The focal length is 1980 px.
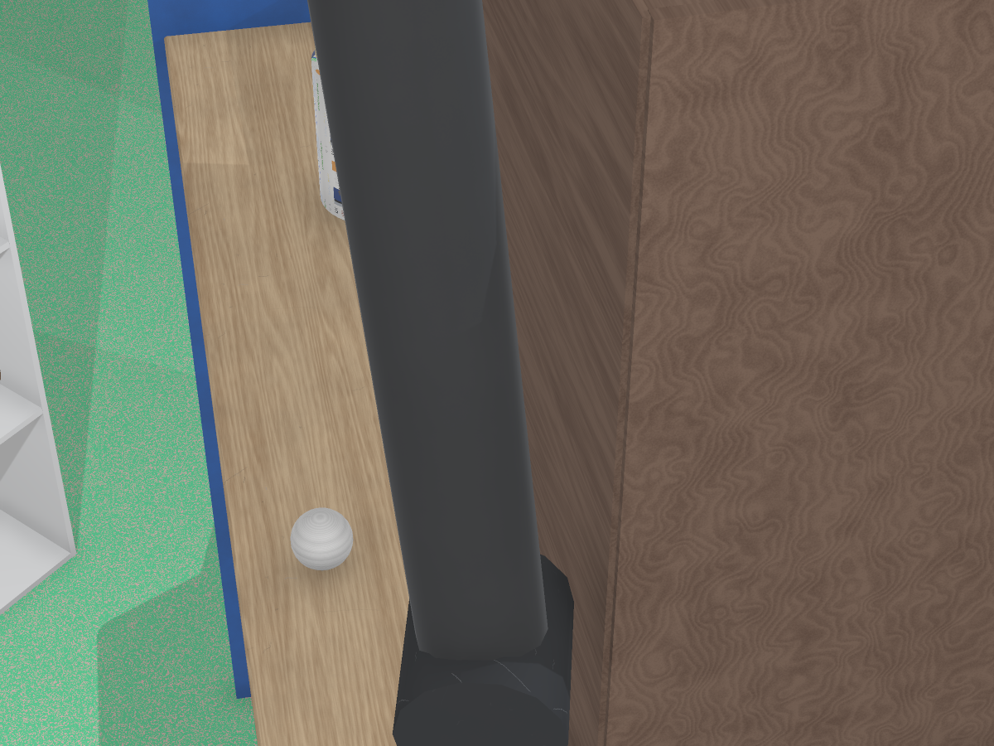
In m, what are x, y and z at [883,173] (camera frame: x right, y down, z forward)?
(0.165, -0.085, 0.844)

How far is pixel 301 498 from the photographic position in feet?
4.318

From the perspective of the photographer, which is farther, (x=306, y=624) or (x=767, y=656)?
(x=306, y=624)

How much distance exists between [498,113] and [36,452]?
1.490 meters

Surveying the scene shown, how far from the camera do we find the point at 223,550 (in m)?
2.179

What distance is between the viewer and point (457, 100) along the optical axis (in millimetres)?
732

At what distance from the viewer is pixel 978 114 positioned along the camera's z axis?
32.92 inches

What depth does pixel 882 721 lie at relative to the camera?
1109 millimetres

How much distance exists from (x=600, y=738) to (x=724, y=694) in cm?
7.1

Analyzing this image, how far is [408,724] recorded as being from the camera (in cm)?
94.0

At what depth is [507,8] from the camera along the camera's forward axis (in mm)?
996

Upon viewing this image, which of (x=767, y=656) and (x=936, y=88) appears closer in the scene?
(x=936, y=88)

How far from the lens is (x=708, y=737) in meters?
1.078

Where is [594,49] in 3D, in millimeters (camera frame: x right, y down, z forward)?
(42, -138, 845)

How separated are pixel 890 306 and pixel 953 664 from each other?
281 millimetres

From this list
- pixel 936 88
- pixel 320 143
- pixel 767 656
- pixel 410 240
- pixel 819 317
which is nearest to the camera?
pixel 410 240

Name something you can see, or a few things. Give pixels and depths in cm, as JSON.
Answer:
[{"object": "ball", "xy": [321, 539], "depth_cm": 124.1}]

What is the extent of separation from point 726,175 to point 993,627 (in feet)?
1.240
